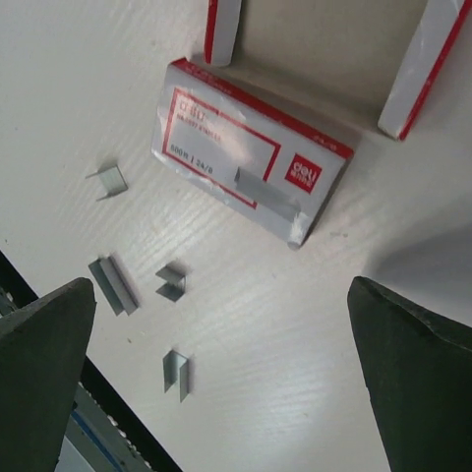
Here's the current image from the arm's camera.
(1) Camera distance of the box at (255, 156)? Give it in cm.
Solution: 14.0 cm
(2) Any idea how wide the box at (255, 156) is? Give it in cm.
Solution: 3.8 cm
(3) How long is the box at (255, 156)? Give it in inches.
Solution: 2.7 in
